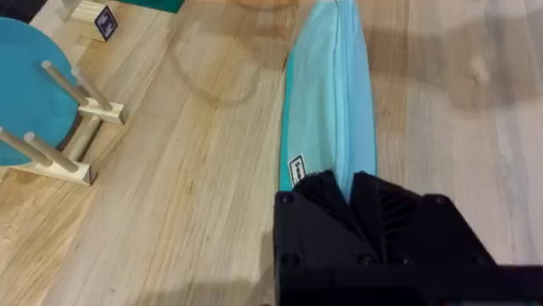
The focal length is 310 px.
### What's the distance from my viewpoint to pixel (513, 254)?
0.259 meters.

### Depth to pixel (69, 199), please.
0.278 meters.

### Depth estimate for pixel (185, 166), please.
0.293 meters.

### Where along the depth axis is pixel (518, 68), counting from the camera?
0.348 meters.

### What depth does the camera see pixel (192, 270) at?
0.252 meters.

